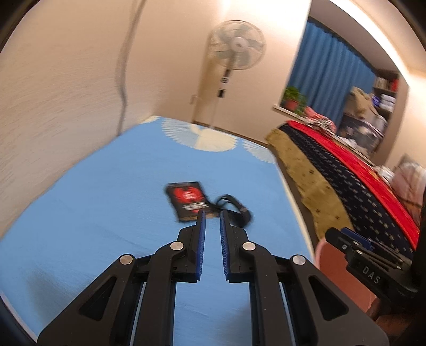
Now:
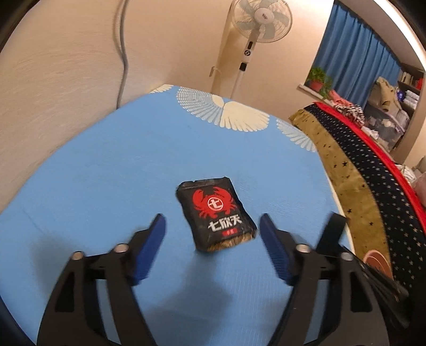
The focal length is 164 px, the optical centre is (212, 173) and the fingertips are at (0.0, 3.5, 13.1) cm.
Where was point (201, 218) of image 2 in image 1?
[179, 203]
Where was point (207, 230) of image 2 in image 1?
[183, 209]
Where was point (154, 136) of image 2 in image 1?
[147, 156]
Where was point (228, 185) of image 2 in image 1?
[199, 186]
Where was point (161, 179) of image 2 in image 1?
[151, 183]
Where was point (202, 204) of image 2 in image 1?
[180, 195]
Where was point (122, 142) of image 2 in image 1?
[125, 160]
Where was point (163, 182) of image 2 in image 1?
[153, 184]
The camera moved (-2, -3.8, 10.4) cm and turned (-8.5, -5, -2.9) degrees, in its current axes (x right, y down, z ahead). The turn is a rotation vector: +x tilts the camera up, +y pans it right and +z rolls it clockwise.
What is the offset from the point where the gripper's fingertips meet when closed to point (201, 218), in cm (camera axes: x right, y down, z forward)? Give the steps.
Match in image 1: (179, 203)
Lens distortion: small
Without the rotation = (179, 203) rotated by (8.5, 5, 2.9) degrees = (193, 177)
Parallax in y = 177 - 218 = -41 px
Pixels from centre = 177 - 173 = 4 px
Depth = (focal length × move down - pixels from centre × move ahead) / parallax = (164 × (-3.8) - 4 × 10.4) / (-41) = (-623.2 - 41.6) / (-41) = -664.8 / (-41) = 16.2 cm
Right of the camera ≈ -1.2 cm
Down from the camera ≈ 4.6 cm
From the fingertips = (right, down, depth) - fingertips = (-1.2, 4.6, 16.2) - (0.0, 3.5, 13.1) = (-1.2, 1.1, 3.1) cm
Is that point where the fingertips would close? no
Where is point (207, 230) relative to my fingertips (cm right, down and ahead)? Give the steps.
Match in image 1: (183, 209)
Lens distortion: small
Without the rotation = (183, 209) rotated by (8.5, 5, 2.9) degrees = (197, 183)
Parallax in y = 183 - 230 = -47 px
Pixels from centre = 183 - 173 = 10 px
Depth = (focal length × move down - pixels from centre × move ahead) / parallax = (164 × (-3.8) - 10 × 10.4) / (-47) = (-623.2 - 104) / (-47) = -727.2 / (-47) = 15.5 cm
Right of the camera ≈ -0.6 cm
Down from the camera ≈ 5.6 cm
From the fingertips = (right, down, depth) - fingertips = (-0.6, 5.6, 15.5) - (0.0, 3.5, 13.1) = (-0.6, 2.1, 2.4) cm
Is that point where the fingertips would close? no
